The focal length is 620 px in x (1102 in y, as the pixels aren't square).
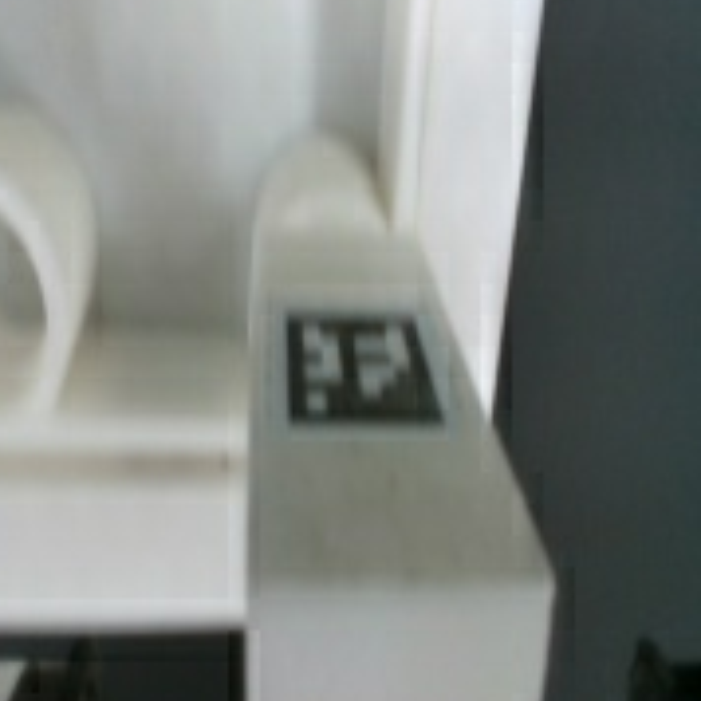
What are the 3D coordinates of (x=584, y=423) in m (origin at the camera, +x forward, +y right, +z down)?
(0.180, 0.067, 0.012)

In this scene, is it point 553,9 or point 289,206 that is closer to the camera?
point 289,206

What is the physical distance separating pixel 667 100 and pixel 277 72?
9.7cm

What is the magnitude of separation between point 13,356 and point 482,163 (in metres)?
0.106

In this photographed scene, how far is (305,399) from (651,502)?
0.476ft

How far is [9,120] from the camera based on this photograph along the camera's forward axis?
0.435 ft

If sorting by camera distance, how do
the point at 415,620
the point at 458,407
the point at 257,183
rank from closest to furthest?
the point at 415,620 → the point at 458,407 → the point at 257,183

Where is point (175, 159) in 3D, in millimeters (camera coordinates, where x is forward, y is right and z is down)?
(145, -41, -25)

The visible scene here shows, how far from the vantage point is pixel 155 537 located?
13.6 centimetres

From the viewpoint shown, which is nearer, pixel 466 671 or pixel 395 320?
pixel 466 671

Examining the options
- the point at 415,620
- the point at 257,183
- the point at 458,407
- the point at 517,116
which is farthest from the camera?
the point at 257,183

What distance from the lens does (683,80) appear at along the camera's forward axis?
0.158m

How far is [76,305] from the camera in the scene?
0.132 meters

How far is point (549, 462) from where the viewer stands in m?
0.181

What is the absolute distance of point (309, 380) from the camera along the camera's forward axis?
86 millimetres

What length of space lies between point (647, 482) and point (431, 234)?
98mm

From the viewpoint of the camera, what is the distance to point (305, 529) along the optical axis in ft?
0.220

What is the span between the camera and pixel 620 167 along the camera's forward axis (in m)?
0.162

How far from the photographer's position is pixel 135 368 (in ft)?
0.476

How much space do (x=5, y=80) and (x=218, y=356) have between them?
58mm

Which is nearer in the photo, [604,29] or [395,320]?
[395,320]

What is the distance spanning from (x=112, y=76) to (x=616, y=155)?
0.403 feet

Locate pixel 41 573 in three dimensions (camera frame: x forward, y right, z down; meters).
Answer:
(0.134, -0.067, 0.027)
